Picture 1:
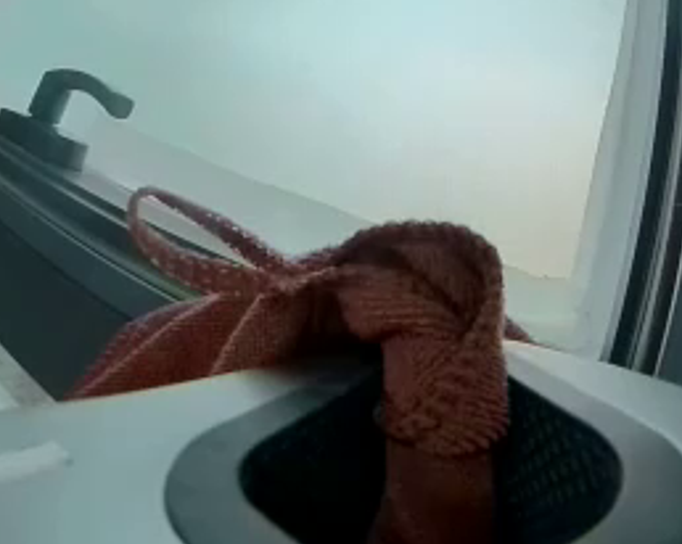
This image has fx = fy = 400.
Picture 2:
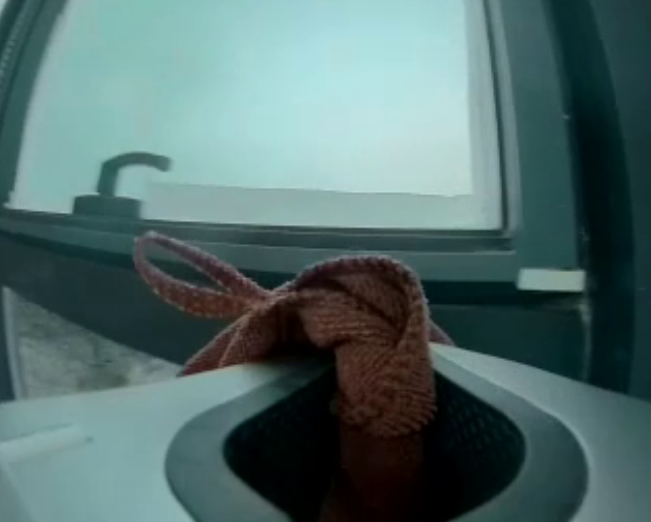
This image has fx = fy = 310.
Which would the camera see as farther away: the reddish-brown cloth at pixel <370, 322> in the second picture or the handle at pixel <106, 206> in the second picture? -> The handle, by depth.
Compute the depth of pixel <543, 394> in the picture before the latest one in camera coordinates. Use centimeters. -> Roughly 7.4 centimeters from the viewpoint.
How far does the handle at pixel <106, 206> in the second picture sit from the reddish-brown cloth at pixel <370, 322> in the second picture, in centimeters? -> I'd say 32.4 centimeters.
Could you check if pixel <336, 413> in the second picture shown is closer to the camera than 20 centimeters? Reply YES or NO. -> YES
